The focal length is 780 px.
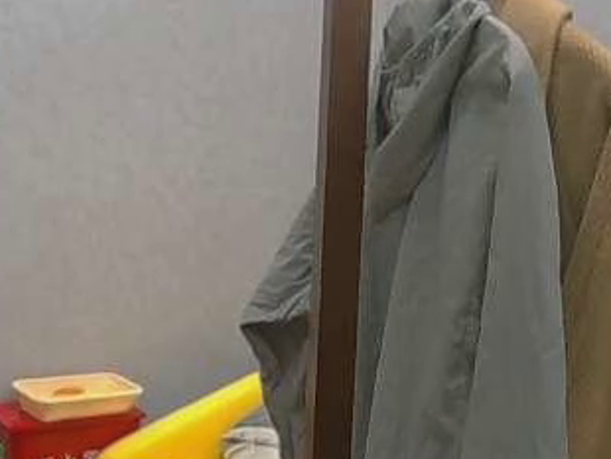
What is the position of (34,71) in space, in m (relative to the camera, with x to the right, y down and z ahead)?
(-0.686, -0.395, 2.036)

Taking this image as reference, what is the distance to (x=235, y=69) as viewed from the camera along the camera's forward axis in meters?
2.405

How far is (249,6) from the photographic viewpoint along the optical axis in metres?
2.432

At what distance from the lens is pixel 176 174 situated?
2.288 meters

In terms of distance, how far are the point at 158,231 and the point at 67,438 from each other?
651mm

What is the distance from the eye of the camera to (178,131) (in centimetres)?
229.1

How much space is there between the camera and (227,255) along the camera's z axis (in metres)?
2.396

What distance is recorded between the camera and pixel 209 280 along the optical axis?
7.736ft

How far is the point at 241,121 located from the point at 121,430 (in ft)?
3.256

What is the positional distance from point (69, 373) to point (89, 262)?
0.304 metres

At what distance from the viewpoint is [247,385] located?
2.103 metres

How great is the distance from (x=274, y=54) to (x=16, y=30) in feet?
2.597

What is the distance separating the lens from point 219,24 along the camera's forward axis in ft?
7.773

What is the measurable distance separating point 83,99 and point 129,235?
1.251 feet

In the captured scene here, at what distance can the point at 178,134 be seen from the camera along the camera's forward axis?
90.20 inches

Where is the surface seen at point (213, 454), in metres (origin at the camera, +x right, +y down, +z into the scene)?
(-0.236, 0.583, 1.972)

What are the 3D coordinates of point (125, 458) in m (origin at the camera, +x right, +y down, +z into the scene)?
(-0.436, 0.555, 1.850)
